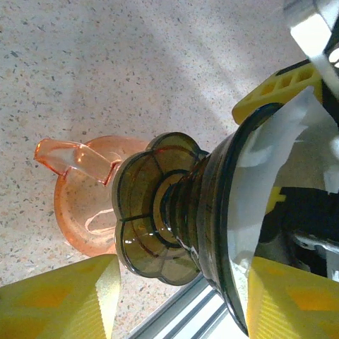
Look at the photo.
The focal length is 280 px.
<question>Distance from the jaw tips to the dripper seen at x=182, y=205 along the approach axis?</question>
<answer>4.3 cm</answer>
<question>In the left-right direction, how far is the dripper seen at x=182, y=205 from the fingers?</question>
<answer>right by 0.1 cm</answer>
